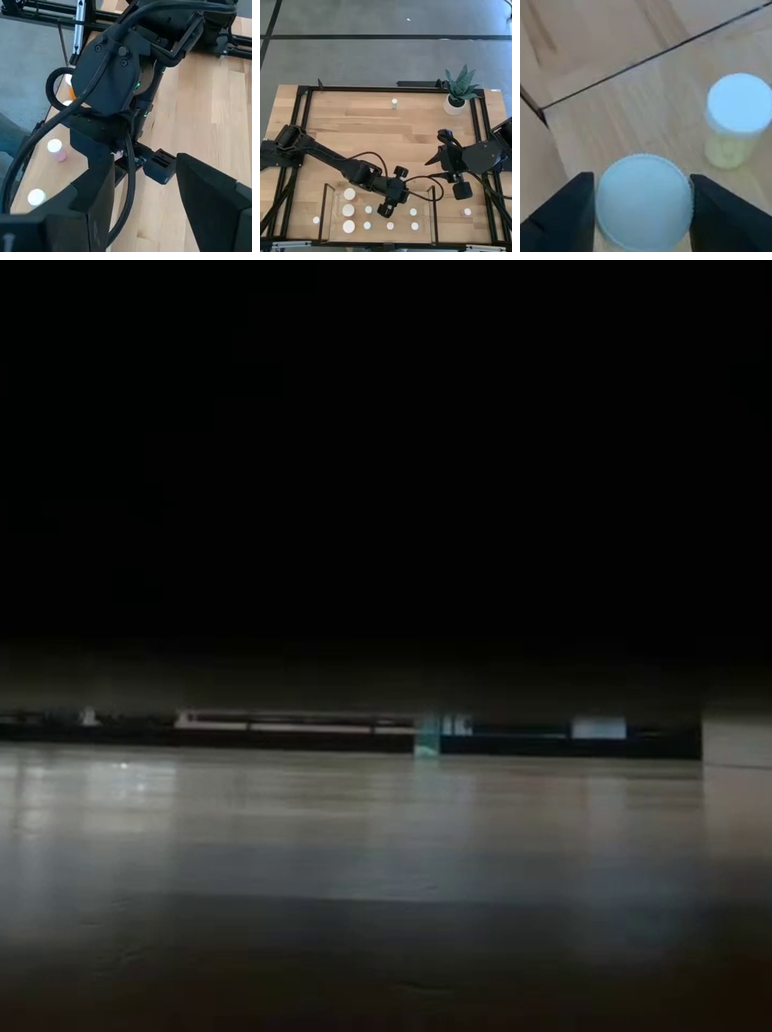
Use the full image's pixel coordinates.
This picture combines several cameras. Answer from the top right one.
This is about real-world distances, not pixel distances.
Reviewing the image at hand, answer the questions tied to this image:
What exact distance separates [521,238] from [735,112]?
0.108 m

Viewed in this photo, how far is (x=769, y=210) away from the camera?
19.7cm

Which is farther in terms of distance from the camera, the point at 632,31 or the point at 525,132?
the point at 632,31

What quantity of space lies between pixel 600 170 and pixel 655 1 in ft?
0.559

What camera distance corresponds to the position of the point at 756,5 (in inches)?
12.11

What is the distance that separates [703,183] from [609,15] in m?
0.248

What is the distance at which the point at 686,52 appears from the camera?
9.45 inches

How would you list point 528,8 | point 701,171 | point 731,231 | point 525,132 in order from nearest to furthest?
point 731,231 < point 701,171 < point 525,132 < point 528,8

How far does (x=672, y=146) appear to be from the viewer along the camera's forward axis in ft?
0.708

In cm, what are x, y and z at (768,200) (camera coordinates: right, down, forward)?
(6.2, 3.8, 20.0)

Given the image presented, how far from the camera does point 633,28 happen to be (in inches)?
12.19

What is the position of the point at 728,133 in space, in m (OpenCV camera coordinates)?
(0.032, 0.003, 0.155)

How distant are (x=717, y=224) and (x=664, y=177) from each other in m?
0.023

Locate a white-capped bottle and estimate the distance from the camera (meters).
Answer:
[642,202], 0.101 meters

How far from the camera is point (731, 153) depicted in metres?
0.181

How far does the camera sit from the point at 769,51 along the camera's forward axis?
0.234 m

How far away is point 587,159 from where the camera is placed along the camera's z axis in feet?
0.712

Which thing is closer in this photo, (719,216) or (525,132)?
(719,216)
